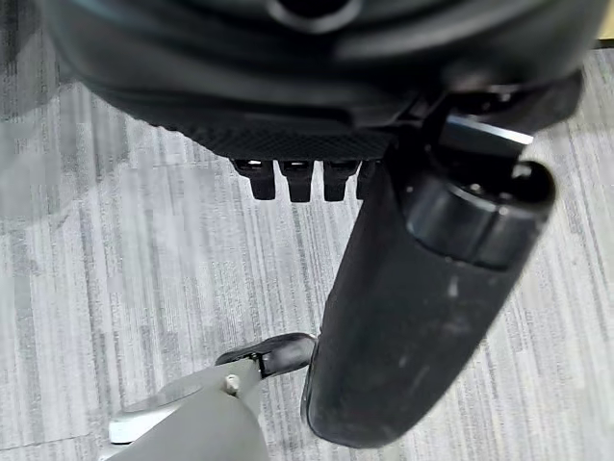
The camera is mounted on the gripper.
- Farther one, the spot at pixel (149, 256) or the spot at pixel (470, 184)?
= spot at pixel (149, 256)
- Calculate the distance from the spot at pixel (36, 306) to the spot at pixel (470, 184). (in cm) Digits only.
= 77.9
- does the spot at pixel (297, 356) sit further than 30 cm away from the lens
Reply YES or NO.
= YES.
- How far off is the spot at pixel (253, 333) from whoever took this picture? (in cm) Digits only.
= 58.3
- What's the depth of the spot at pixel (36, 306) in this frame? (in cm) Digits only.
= 58.1
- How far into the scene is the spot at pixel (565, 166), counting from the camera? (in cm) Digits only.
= 65.8
